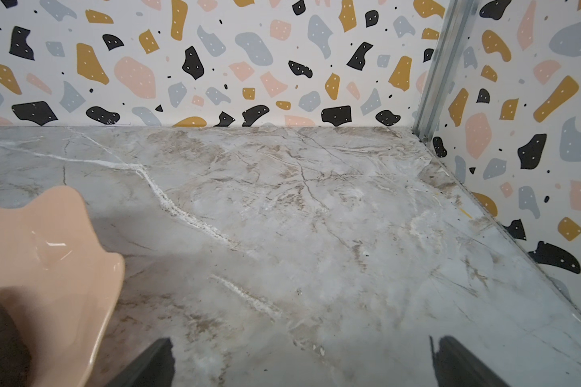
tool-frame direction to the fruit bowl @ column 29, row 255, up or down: down
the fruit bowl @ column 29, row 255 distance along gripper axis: 9 centimetres
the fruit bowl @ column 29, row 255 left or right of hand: left
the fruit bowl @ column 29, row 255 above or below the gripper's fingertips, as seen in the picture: above
